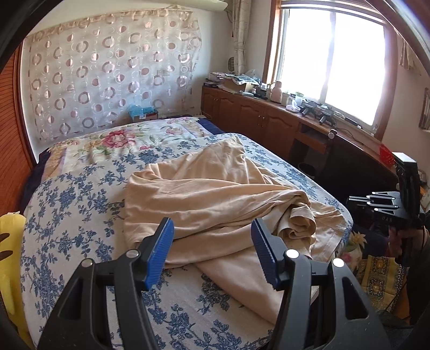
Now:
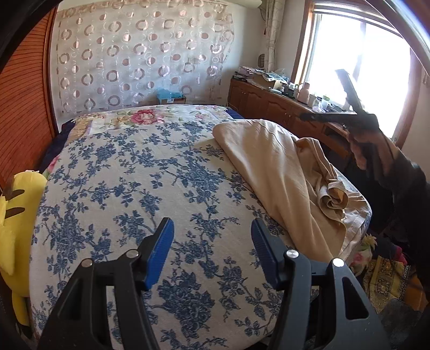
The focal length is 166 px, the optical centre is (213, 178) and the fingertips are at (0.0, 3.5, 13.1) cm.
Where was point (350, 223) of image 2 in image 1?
[322, 247]
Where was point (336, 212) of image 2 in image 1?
[302, 241]
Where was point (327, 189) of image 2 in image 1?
[289, 218]
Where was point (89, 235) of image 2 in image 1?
[61, 284]
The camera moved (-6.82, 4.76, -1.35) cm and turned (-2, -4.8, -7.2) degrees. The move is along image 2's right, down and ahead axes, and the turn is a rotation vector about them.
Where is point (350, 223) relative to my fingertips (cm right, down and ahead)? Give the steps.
Match in image 1: (322, 247)
Lens distortion: too large to triangulate
Depth by eye ≈ 21.7 cm
Right of the camera ≈ 25.1 cm
Down from the camera ≈ 8.1 cm
Offset = (right, down, depth) − fingertips = (25.1, 8.1, 21.7) − (0.0, 3.5, 13.1) = (25.1, 4.6, 8.6) cm
Between the fingers? no
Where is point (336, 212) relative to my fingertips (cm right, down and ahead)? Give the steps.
Match in image 1: (302, 241)
Lens distortion: too large to triangulate
Depth by eye ≈ 22.3 cm
Right of the camera ≈ 21.1 cm
Down from the camera ≈ 5.8 cm
Offset = (right, down, depth) − fingertips = (21.1, 5.8, 22.3) − (0.0, 3.5, 13.1) = (21.1, 2.3, 9.2) cm
Between the fingers? no
